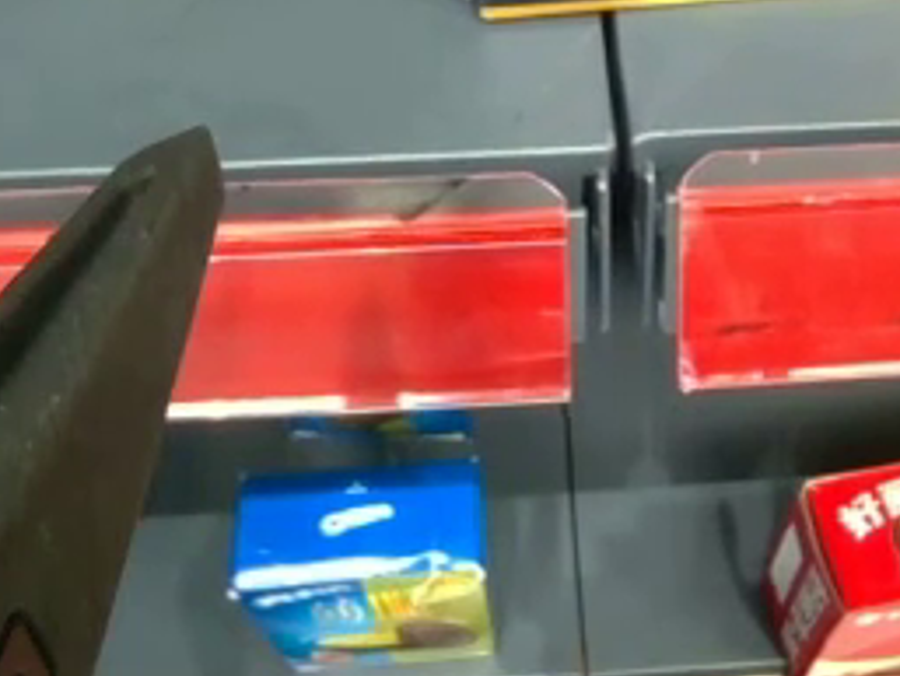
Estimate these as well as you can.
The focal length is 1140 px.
- From this photo, how wide is the dark blue cracker box seen at [362, 586]? No need to be exact.
- roughly 96 millimetres
- Estimate the distance between the camera and the dark blue cracker box seen at [362, 586]. No need to be exact.
- It's roughly 440 millimetres from the lens.
